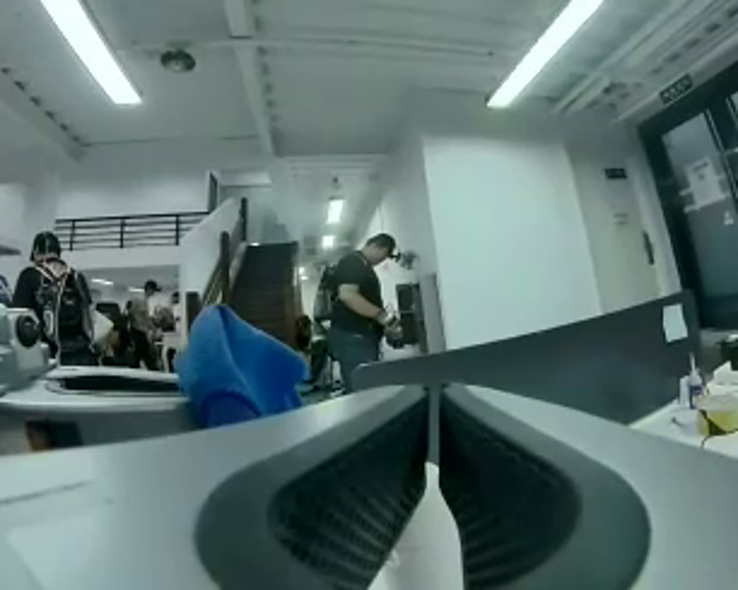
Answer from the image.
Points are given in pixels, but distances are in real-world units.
Distance from the spot at 213,157 to the spot at 599,229?
Answer:
12.6 feet
Between the spot at 736,311 and the spot at 377,116, what's the distance?
Answer:
13.0 feet
Tell me by how much the spot at 131,189 is farther from the camera than the spot at 628,157.
Answer:
12.7 feet
Give me the depth of the spot at 213,157.
Answer:
11.3 feet
